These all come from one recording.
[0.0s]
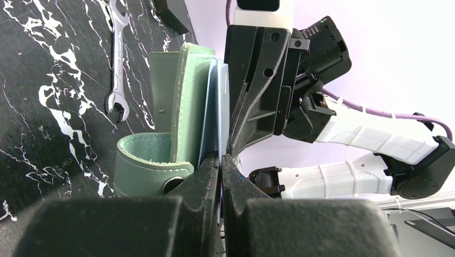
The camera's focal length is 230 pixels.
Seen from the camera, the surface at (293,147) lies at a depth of 74.8 cm.
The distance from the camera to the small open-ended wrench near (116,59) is 30.0 cm.
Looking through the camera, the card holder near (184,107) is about 12.5 cm away.
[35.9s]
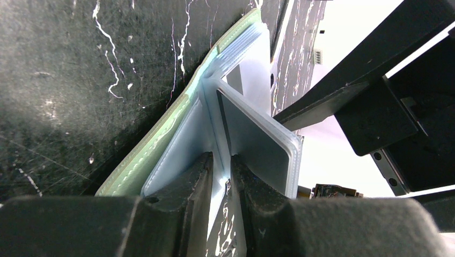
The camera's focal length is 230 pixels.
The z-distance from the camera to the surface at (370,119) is 15.6 cm.
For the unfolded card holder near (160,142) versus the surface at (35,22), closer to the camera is the surface at (35,22).
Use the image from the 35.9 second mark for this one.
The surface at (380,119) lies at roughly 15.0 cm from the camera.
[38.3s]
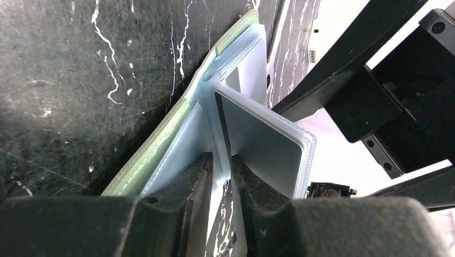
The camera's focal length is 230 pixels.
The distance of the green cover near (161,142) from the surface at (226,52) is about 7.3 cm.
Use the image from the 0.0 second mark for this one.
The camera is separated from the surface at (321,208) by 3.3 cm.
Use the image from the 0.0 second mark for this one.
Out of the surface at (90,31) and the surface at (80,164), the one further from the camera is the surface at (90,31).
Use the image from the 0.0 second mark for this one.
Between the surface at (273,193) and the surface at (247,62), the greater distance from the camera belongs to the surface at (273,193).
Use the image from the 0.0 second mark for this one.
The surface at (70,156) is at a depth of 20.9 cm.
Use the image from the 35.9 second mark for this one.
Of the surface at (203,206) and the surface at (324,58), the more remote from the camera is the surface at (324,58).
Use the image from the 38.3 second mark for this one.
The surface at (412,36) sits 13.2 cm from the camera.
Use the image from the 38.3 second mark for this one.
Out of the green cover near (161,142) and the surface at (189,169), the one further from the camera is the surface at (189,169).
